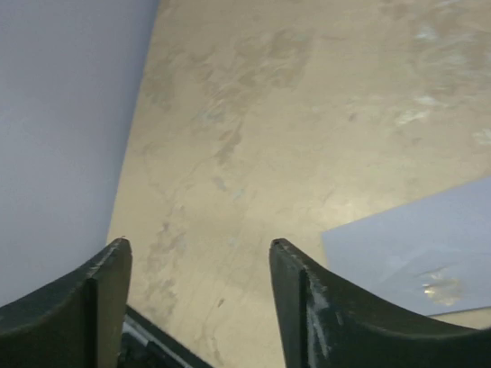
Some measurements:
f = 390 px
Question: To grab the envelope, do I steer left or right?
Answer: Right.

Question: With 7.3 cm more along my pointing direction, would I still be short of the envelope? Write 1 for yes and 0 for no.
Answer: 1

